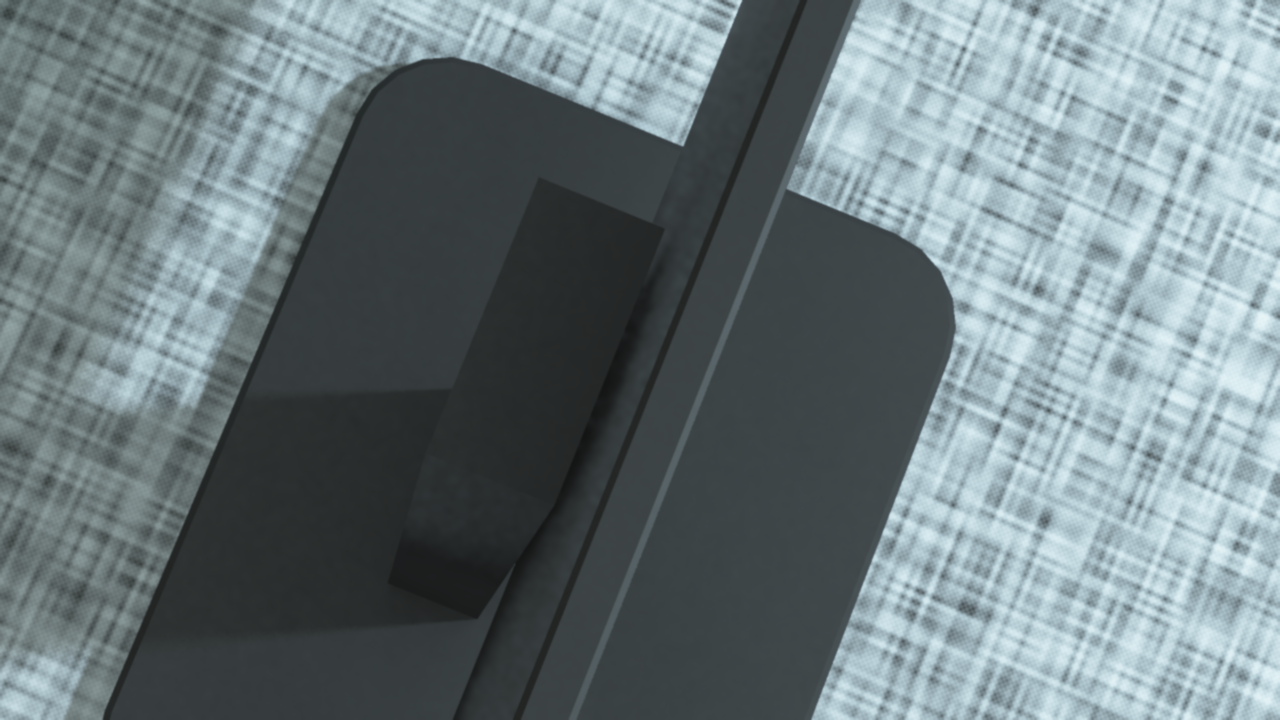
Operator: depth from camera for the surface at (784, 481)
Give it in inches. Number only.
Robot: 35.1
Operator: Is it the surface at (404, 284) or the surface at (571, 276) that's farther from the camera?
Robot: surface at (404, 284)
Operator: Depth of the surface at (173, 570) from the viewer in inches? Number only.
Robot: 34.3
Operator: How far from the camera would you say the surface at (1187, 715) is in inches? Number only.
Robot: 35.5
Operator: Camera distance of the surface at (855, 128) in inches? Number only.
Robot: 36.1
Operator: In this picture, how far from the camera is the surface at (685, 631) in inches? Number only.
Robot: 34.7
